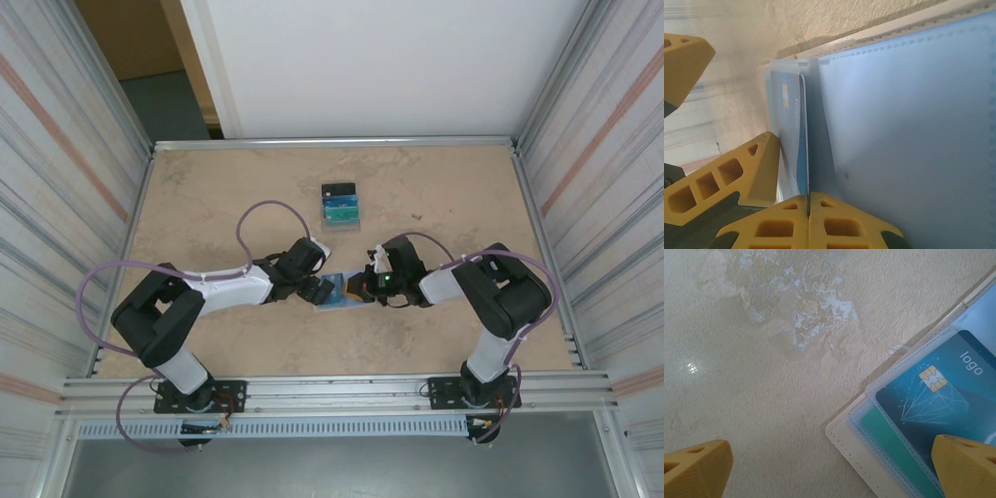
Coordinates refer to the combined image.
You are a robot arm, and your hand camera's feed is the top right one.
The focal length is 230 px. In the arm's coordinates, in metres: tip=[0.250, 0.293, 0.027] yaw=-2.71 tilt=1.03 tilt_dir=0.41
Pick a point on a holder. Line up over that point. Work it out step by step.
Holder: at (903, 129)
Going straight down, the gripper lands at: (835, 193)
Error right in the image ≈ 0.027 m
Error up in the image ≈ 0.044 m
Image right, in the arm's axes = (cos(yaw), sin(yaw)) = (cos(-2.71), sin(-2.71)) = (-0.908, -0.418)
Image up, in the arm's axes = (-sin(yaw), cos(yaw)) = (0.418, -0.908)
Move = error right × image right + error up × image up = 0.027 × (-0.908, -0.418) + 0.044 × (0.418, -0.908) = (-0.006, -0.051) m
Target = tip + move = (0.250, 0.293) + (-0.006, -0.051) = (0.244, 0.242) m
Distance to move = √((-0.006)² + (-0.051)²) = 0.051 m
Lined up already (within 0.02 m)? 0.051 ≥ 0.02, so no
